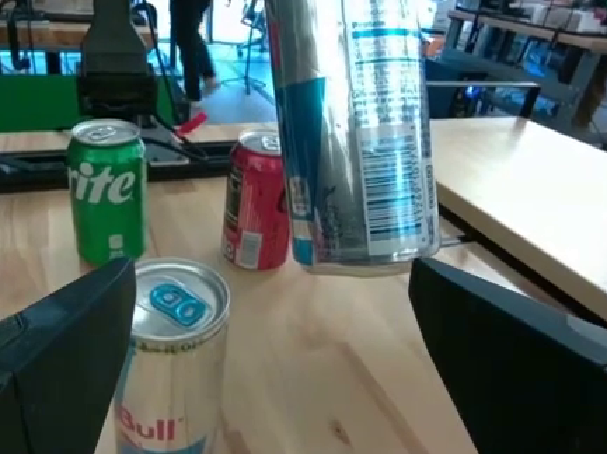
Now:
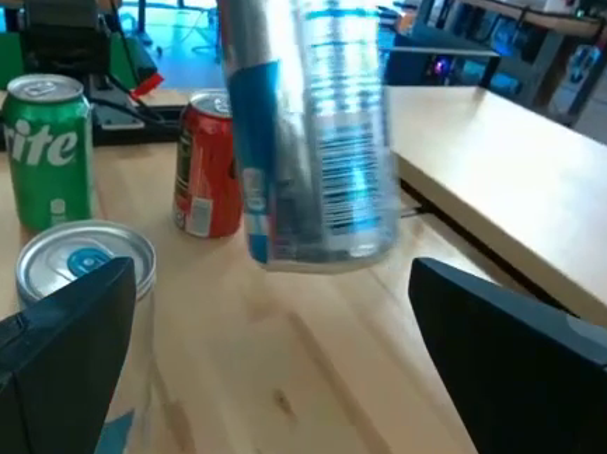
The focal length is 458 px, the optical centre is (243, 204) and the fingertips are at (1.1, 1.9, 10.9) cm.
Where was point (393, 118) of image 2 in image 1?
[433, 149]
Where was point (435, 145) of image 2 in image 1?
[476, 174]
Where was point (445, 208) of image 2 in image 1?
[489, 234]
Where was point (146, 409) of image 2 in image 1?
[214, 438]
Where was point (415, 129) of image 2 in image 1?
[455, 159]
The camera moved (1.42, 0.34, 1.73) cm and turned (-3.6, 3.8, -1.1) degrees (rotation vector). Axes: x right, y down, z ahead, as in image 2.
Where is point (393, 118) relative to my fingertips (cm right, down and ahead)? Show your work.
Same point in image 1: (433, 149)
Lens distortion: small, but the point shifts too little to triangulate reliably
Estimated depth ≈ 32.8 cm
Right of the camera = (x − centre x) × depth / focal length = (393 − 243) × 32.8 / 458 = 10.7 cm
Down from the camera = (y − centre y) × depth / focal length = (118 − 204) × 32.8 / 458 = -6.2 cm
Offset = (right, down, depth) − fingertips = (10.7, -6.2, 32.8) − (1.1, 1.9, 10.9) = (9.6, -8.1, 21.9) cm
Between the fingers? no
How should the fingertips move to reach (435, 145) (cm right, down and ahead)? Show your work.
Same point in image 1: (476, 174)
Lens distortion: small
Corrected for the turn = (476, 174) rotated by (3.6, -3.8, 1.1) degrees = (441, 150)
Shift in x = 441 − 435 = 6 px, too small to triangulate
Estimated depth ≈ 29.8 cm
Right of the camera = (x − centre x) × depth / focal length = (435 − 243) × 29.8 / 458 = 12.5 cm
Down from the camera = (y − centre y) × depth / focal length = (145 − 204) × 29.8 / 458 = -3.8 cm
Offset = (right, down, depth) − fingertips = (12.5, -3.8, 29.8) − (1.1, 1.9, 10.9) = (11.4, -5.7, 18.9) cm
Between the fingers? no
